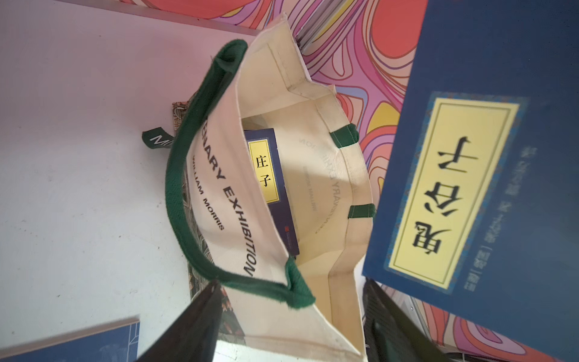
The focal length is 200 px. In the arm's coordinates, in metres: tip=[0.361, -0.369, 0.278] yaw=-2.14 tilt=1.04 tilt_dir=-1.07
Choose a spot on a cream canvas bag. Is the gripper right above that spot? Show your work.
Cream canvas bag: pixel (322, 152)
Going straight down, the gripper lands at: (173, 275)
Error right in the picture ≈ 0.185 m
Error up in the picture ≈ 0.190 m
Picture right, in the arm's axes = (cos(yaw), sin(yaw)) = (cos(-2.14), sin(-2.14)) = (-0.539, -0.842)
Picture up, in the arm's axes = (-sin(yaw), cos(yaw)) = (0.842, -0.539)
Move = error right × picture right + error up × picture up = 0.185 × (-0.539, -0.842) + 0.190 × (0.842, -0.539) = (0.060, -0.258) m
New position = tip + move = (0.361, -0.369) + (0.060, -0.258) = (0.421, -0.627) m
Distance to move = √(0.060² + (-0.258)²) = 0.265 m
Lined up (within 0.02 m)? 0.265 ≥ 0.02, so no
